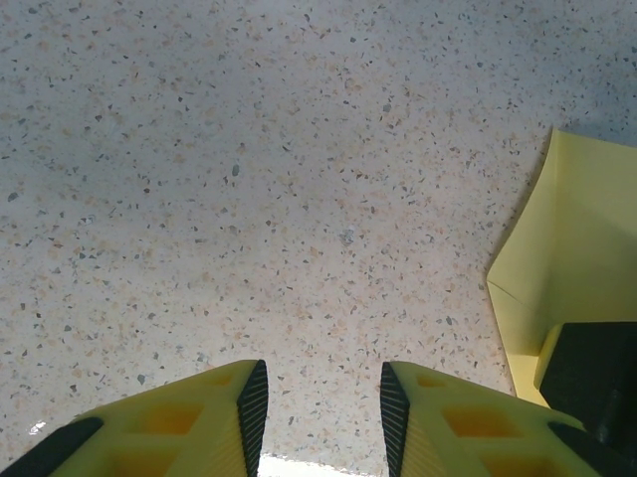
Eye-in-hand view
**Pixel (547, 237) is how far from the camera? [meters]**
~0.223m

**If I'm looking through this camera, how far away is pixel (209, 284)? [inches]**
~7.2in

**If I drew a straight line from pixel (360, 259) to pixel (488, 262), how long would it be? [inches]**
~2.9in

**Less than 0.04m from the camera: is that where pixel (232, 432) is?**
no

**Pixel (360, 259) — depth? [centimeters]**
~19.9cm

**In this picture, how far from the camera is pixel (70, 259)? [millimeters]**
~170mm

